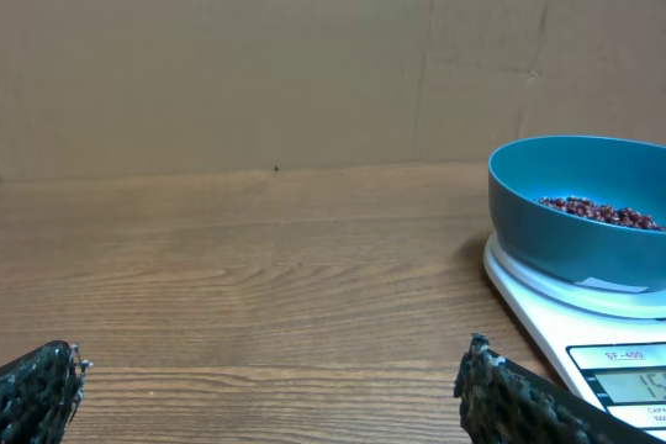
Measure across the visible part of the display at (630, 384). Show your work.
Real size ≈ 1.9 cm
Endpoints: (630, 371), (631, 401)
Size in the image = sqrt((631 - 630)^2 + (401 - 371)^2) = 30 px
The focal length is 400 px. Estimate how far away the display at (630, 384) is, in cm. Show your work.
Distance from the camera = focal length * real size / size in the image = 400 * 1.9 / 30 = 25.3 cm
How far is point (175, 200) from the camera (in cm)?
54.5
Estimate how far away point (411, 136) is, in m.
0.585
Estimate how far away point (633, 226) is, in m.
0.327
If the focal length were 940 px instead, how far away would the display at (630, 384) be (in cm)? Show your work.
Distance from the camera = focal length * real size / size in the image = 940 * 1.9 / 30 = 59.5 cm
